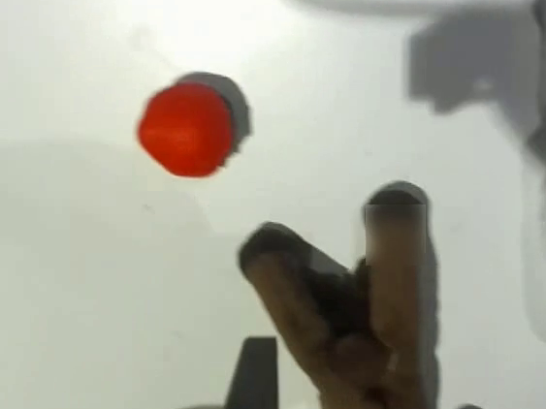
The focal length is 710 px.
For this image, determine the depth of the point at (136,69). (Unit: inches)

14.8 in, roughly.

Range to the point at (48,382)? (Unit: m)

I'd estimate 0.462 m.

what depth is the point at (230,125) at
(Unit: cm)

That's 35.1 cm.

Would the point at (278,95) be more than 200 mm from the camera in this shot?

yes

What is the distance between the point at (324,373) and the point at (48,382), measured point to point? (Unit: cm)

I get 20.8 cm.

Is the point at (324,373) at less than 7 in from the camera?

no

